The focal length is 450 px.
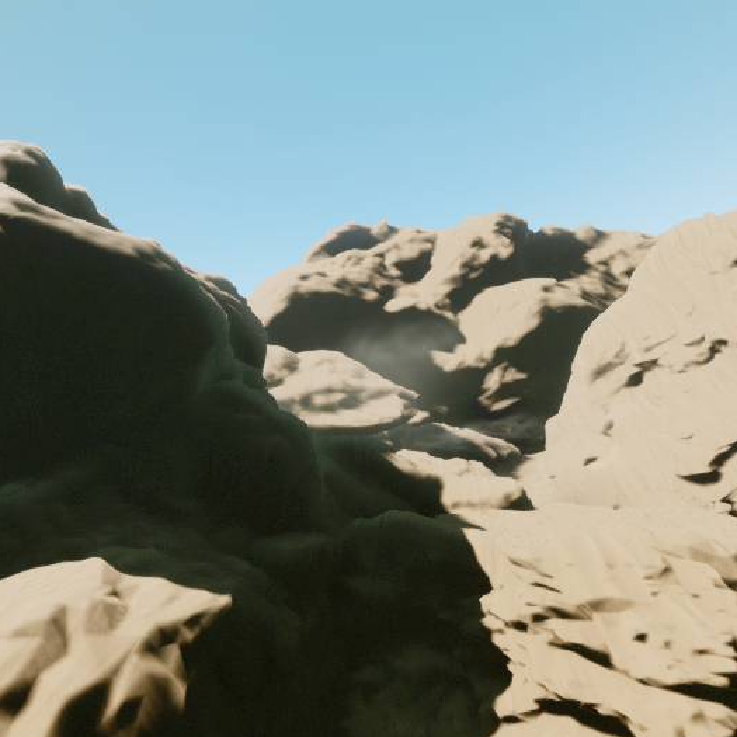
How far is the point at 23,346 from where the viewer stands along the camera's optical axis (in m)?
18.2

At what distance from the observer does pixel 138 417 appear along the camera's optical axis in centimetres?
2081

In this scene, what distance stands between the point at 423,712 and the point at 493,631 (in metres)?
3.15

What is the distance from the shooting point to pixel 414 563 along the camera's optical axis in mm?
18292

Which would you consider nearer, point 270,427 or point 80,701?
point 80,701

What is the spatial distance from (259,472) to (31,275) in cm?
1279

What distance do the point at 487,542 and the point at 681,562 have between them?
617cm

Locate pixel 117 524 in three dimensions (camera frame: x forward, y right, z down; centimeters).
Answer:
(1493, -840, 527)

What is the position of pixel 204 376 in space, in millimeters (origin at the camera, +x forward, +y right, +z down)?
(27444, -9928, 632)

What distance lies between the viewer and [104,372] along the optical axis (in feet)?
63.8

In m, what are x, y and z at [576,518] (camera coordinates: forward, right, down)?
(25.69, 12.23, 8.92)

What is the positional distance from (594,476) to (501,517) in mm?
38004

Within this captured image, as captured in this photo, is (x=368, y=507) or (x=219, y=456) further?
(x=368, y=507)

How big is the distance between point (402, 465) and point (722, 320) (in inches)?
1826

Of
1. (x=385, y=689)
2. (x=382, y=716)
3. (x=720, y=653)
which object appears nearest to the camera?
(x=720, y=653)

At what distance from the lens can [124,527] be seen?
48.9 feet

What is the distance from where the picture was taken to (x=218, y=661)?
10.2 meters

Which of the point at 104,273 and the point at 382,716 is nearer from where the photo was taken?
the point at 382,716

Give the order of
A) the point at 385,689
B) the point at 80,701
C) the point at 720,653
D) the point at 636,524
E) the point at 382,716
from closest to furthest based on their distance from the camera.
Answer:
the point at 80,701 < the point at 720,653 < the point at 382,716 < the point at 385,689 < the point at 636,524

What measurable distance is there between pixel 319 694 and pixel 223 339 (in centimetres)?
2171

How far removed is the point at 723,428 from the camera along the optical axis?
1790 inches

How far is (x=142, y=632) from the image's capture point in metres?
9.04

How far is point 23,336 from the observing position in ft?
60.2
